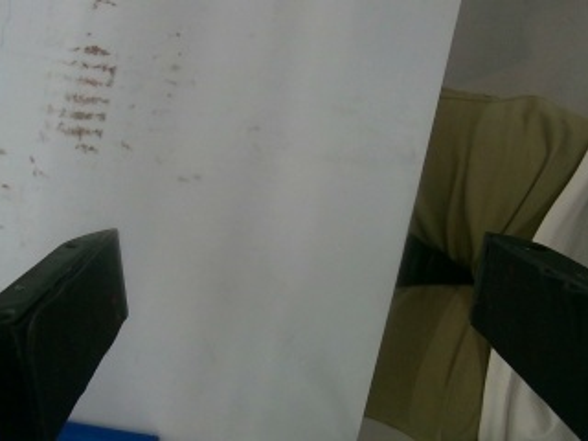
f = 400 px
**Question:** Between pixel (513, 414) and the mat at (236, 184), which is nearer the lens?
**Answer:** I'd say the mat at (236, 184).

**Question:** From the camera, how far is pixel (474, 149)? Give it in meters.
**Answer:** Around 0.401 m.

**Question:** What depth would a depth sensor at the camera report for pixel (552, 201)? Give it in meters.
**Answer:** Somewhere near 0.387 m.

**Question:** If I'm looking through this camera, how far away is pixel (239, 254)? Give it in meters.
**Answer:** It's roughly 0.274 m from the lens.

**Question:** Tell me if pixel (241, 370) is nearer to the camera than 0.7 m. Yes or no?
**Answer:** yes

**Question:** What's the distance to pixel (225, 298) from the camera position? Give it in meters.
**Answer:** Approximately 0.274 m.

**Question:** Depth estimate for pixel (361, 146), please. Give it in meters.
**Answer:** 0.283 m from the camera.

